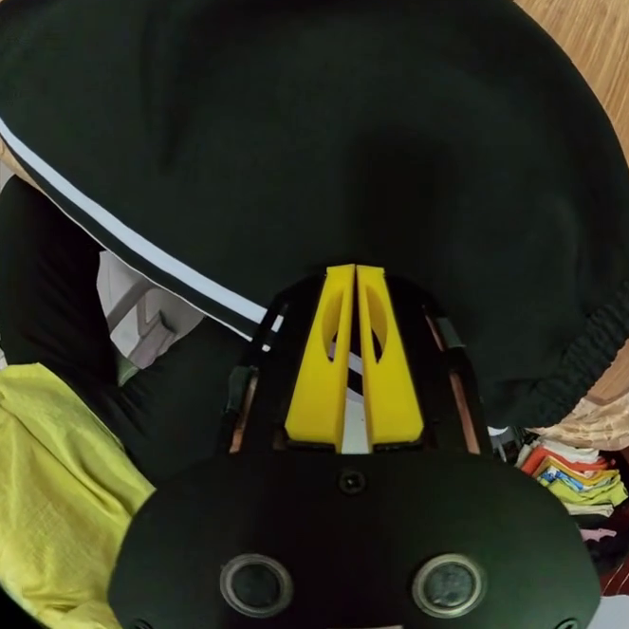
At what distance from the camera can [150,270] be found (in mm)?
195

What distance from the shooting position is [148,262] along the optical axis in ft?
0.64

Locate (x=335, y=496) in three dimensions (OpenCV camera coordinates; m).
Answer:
(0.003, 0.036, 0.046)

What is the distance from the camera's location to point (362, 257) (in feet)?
0.53

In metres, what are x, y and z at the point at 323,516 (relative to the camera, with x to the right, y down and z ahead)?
(0.000, 0.040, 0.044)

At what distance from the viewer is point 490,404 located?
0.18 meters

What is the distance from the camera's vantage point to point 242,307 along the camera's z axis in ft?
0.64

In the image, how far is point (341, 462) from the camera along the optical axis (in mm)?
52

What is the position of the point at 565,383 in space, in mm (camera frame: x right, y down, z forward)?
(213, 70, 158)

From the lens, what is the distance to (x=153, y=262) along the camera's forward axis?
19.4cm

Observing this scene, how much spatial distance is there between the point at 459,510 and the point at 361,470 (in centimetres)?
2.2

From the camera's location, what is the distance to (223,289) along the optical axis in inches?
7.62

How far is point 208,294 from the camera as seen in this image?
0.646 feet
